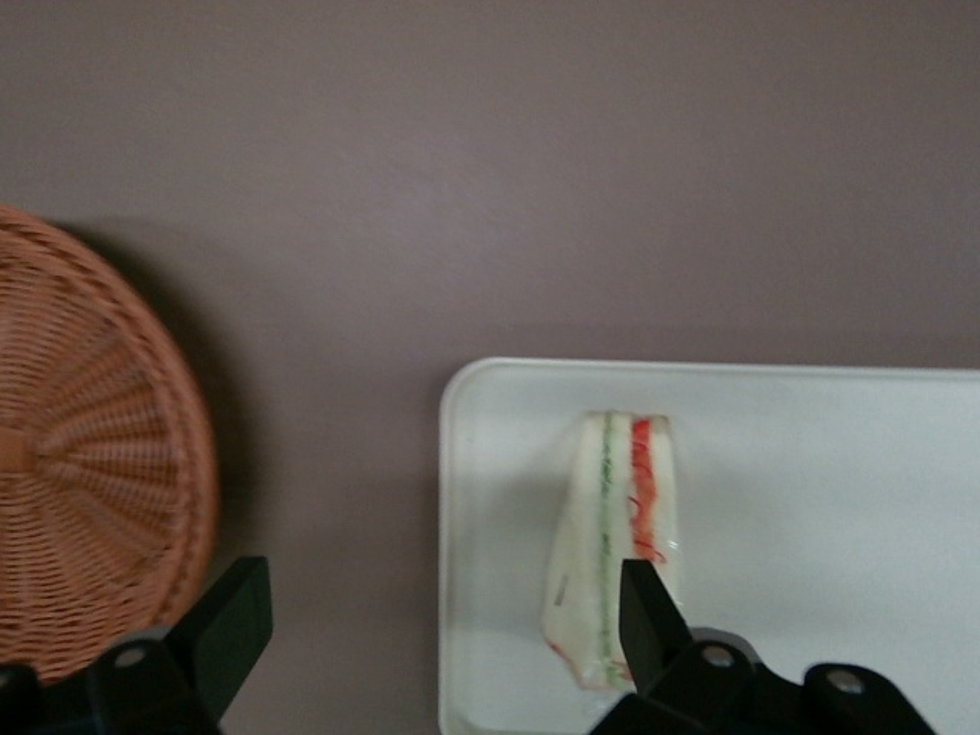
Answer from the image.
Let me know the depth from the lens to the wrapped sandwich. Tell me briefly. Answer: Approximately 317 millimetres.
